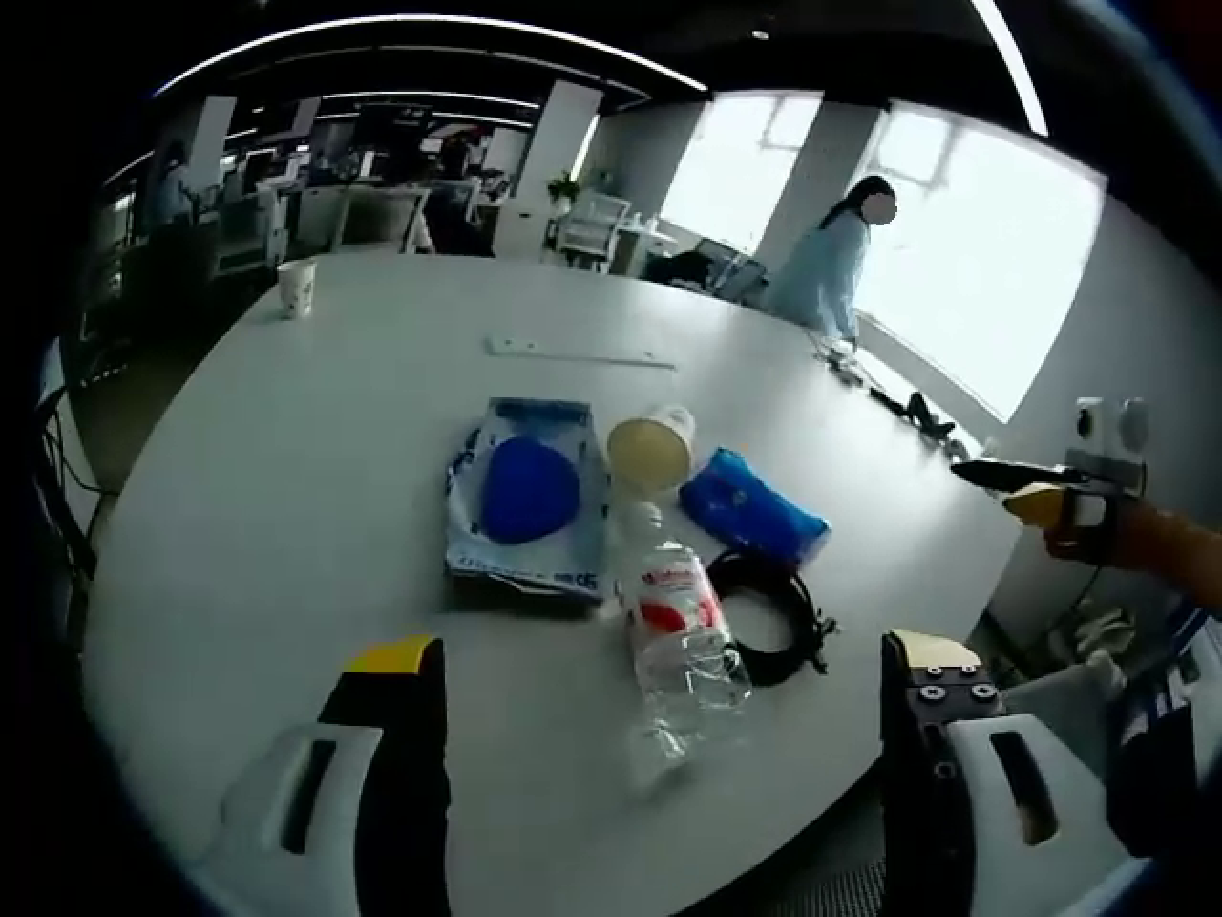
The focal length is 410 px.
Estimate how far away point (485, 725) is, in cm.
17.2
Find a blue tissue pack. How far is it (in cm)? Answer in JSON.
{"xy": [728, 501], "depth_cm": 37.3}
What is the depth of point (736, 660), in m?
0.200
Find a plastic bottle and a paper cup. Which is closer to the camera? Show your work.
Plastic bottle: at (694, 679), depth ≈ 18.6 cm
Paper cup: at (652, 444), depth ≈ 34.9 cm
Comparison: 18.6 < 34.9
Closer: plastic bottle
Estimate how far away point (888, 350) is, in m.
2.091
